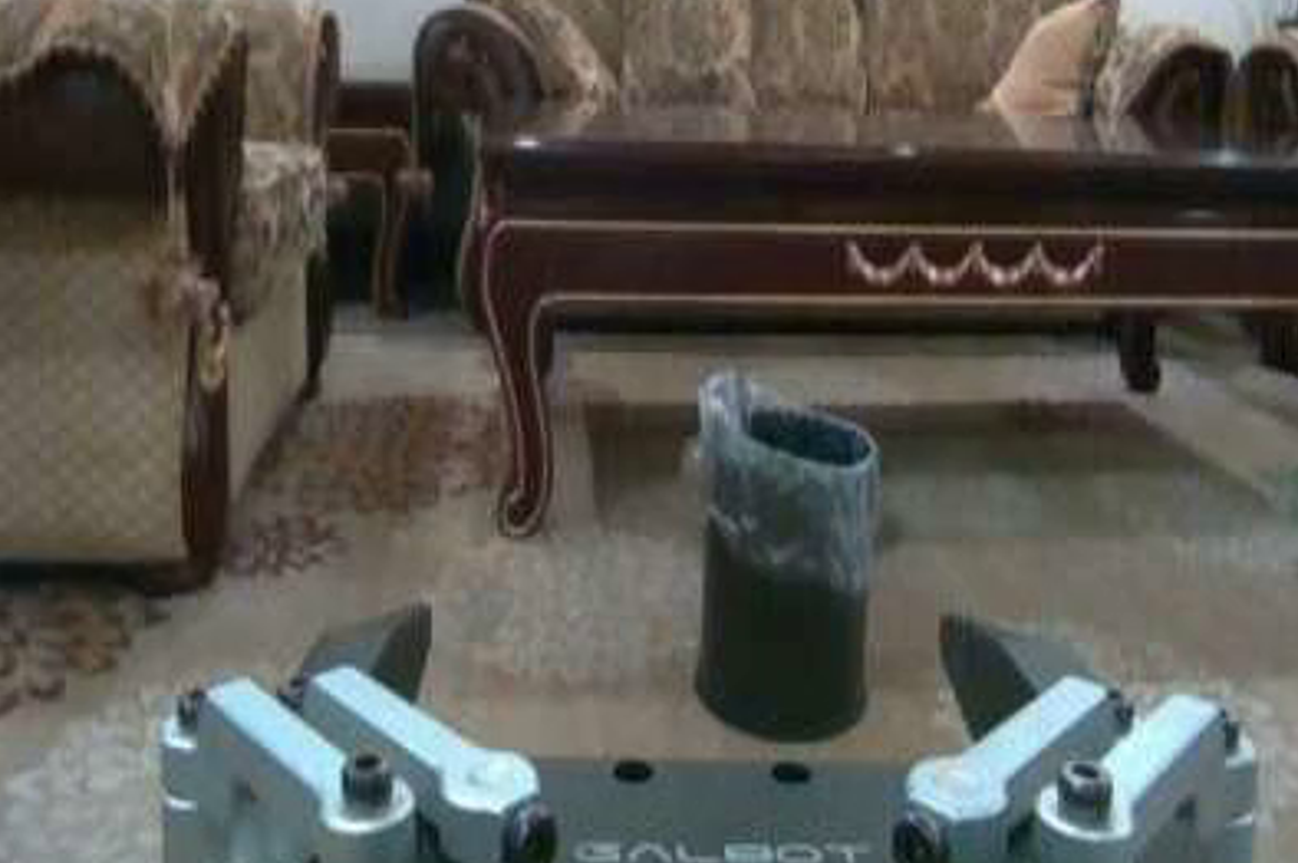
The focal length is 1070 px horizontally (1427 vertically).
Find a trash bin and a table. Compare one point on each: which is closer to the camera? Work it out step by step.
Trash bin: pixel (785, 558), depth ~ 126.8 cm
Table: pixel (950, 225), depth ~ 178.4 cm
Comparison: 126.8 < 178.4
Closer to the camera: trash bin
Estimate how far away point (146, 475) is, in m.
1.506
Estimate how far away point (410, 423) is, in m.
2.244
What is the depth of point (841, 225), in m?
1.769
